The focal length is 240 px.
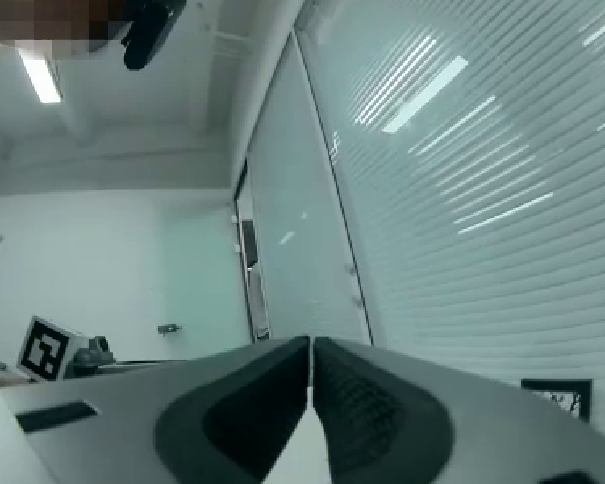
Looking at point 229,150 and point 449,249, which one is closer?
point 449,249

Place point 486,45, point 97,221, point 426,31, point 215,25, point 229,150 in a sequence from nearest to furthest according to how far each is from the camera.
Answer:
point 486,45
point 426,31
point 215,25
point 97,221
point 229,150

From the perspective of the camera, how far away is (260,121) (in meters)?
1.622

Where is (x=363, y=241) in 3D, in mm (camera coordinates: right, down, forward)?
(178, -1, 693)

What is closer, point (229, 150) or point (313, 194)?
point (313, 194)

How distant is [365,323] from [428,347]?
19.7 centimetres

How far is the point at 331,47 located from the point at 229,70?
2.140 m

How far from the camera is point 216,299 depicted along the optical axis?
7.969 feet

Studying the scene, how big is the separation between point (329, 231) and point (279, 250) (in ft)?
1.813

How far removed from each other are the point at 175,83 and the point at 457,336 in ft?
10.435

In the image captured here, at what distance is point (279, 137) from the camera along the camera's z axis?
4.101 ft

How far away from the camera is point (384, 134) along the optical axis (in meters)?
0.571

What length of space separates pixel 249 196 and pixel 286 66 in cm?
157.3

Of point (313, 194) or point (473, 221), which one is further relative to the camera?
point (313, 194)

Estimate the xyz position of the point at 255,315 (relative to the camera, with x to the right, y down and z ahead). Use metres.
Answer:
(-0.481, 0.759, 2.461)

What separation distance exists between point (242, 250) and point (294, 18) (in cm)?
221.0

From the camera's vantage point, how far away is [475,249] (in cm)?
39.2

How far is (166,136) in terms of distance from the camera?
275.5 cm

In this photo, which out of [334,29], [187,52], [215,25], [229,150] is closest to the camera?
[334,29]

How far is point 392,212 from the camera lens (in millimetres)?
582

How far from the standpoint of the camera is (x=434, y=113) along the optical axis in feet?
1.402

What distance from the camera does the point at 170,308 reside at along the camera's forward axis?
88.22 inches

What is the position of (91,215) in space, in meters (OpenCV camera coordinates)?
(-2.300, -0.236, 2.175)
